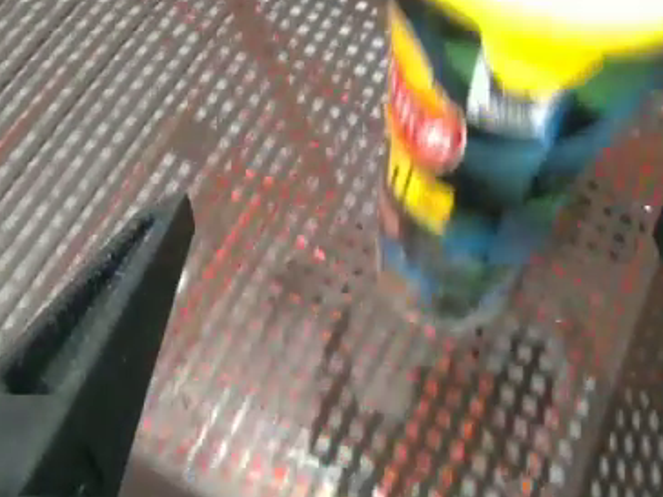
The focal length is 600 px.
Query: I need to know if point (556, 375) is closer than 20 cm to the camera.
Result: no
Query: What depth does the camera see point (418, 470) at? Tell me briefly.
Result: From the viewpoint of this photo, point (418, 470) is 27.0 cm away.
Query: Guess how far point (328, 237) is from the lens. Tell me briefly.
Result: Point (328, 237) sits 31.9 cm from the camera.
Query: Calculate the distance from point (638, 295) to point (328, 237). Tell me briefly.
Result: Point (638, 295) and point (328, 237) are 15.9 cm apart.
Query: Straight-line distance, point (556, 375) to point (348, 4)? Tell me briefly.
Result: Straight-line distance, point (556, 375) to point (348, 4): 24.3 cm.
